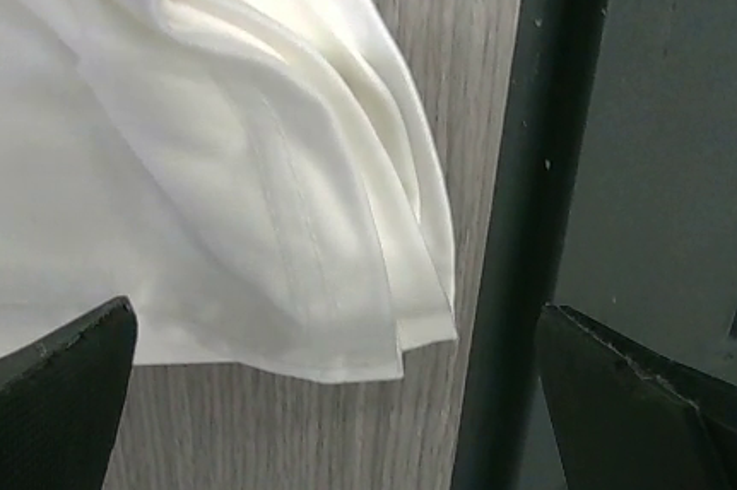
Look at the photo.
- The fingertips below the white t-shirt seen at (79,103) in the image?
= yes
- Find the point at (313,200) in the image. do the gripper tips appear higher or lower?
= lower
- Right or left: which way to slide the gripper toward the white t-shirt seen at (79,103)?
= left
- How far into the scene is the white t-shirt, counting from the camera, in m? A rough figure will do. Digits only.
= 0.14
